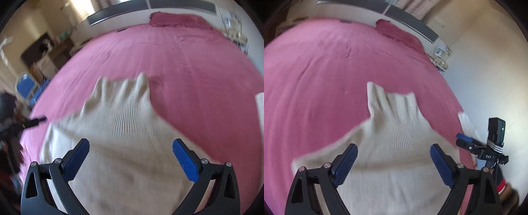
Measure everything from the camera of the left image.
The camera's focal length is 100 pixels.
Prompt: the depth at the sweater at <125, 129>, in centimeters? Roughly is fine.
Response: 27

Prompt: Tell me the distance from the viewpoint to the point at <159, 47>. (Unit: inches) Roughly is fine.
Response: 19

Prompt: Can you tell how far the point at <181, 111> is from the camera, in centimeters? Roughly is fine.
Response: 26

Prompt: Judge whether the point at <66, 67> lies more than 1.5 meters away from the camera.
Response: Nope.

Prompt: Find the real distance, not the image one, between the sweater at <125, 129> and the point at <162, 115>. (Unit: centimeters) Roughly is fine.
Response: 11

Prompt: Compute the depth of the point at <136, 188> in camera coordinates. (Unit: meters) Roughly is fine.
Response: 0.18

